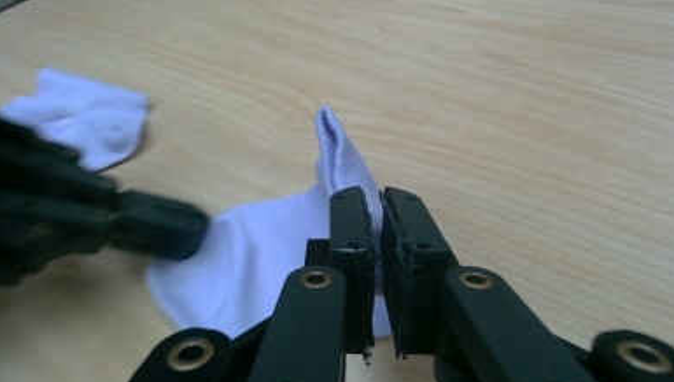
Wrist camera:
Question: ok so the point at (x=382, y=72) and the point at (x=457, y=158), which one is further away from the camera in this shot
Answer: the point at (x=382, y=72)

Question: depth from camera for the point at (x=20, y=170)
Give it in mm.
Answer: around 160 millimeters

Question: distance camera the point at (x=216, y=177)
Give it in mm.
Answer: around 227 millimeters

Question: So how far is the point at (x=216, y=177) from the point at (x=457, y=158) (mm)?
Answer: around 141 millimeters

Question: From this vantage point, how far off is the point at (x=403, y=246) (mm)?
Answer: around 83 millimeters

Question: Q: distance between the point at (x=382, y=72) and the point at (x=477, y=55) (mm)?
Answer: around 70 millimeters

